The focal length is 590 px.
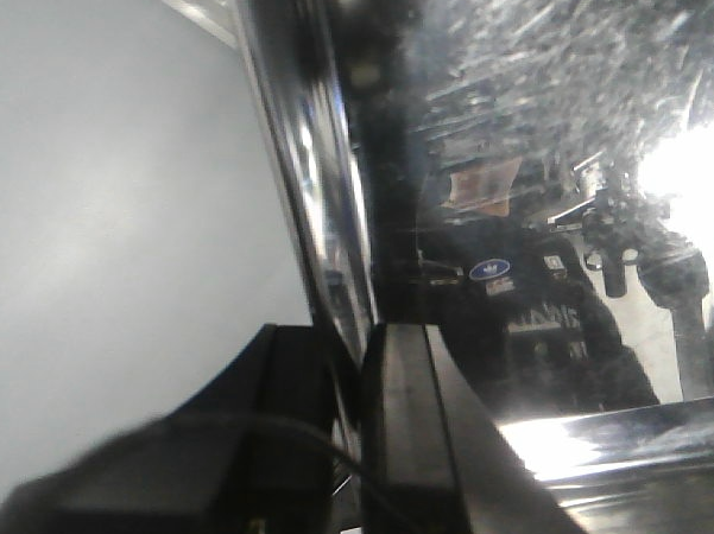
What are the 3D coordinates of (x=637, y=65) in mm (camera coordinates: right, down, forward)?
(71, -51, 150)

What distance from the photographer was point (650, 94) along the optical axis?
0.15 m

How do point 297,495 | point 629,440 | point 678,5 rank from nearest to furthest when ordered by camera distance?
point 297,495 → point 678,5 → point 629,440

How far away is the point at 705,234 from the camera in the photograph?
170mm

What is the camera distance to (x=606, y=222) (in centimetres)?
17.2

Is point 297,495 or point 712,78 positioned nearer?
point 297,495

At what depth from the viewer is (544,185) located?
0.17 m

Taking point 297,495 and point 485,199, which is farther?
point 485,199

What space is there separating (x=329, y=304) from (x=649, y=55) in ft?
0.34

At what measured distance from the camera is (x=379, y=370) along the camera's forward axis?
97 millimetres

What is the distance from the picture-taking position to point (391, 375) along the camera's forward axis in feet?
0.31

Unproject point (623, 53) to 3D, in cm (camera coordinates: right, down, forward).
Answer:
(6.7, -5.4, 14.9)

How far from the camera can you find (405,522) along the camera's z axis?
0.07 metres

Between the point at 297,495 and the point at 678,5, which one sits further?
the point at 678,5

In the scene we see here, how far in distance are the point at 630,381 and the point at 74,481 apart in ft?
0.59

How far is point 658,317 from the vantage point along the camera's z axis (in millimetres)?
185

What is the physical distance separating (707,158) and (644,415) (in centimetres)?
8.9

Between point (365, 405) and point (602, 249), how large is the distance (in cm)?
11.0

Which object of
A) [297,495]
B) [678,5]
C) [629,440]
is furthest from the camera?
[629,440]

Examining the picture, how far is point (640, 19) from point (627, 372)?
0.357ft

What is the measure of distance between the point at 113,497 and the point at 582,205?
0.484 ft

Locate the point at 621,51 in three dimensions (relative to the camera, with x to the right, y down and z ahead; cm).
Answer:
(6.7, -5.4, 14.8)

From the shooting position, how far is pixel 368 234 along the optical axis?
0.557 ft
